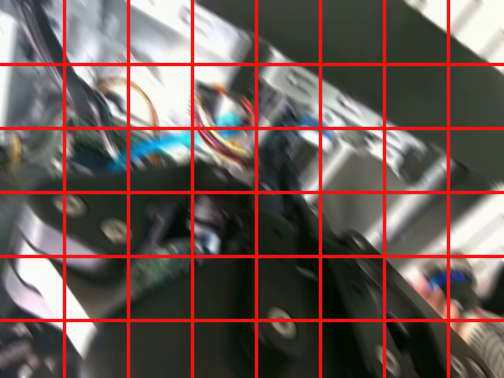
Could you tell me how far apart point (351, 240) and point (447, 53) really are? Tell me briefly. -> The estimated distance from point (447, 53) to point (351, 240) is 78 mm.
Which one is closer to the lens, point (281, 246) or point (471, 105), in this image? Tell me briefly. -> Comparing how far point (281, 246) and point (471, 105) are from the camera, the nearer is point (281, 246).
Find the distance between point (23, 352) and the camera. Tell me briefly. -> From the lens, point (23, 352) is about 321 mm away.
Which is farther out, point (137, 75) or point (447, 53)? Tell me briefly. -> Between point (137, 75) and point (447, 53), the greater distance from the camera belongs to point (137, 75).
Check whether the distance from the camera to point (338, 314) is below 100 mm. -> Yes.
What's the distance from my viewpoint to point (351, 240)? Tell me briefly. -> The z-distance from the camera to point (351, 240) is 116 mm.
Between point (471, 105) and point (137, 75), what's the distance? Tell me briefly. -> Straight-line distance, point (471, 105) to point (137, 75): 265 mm.
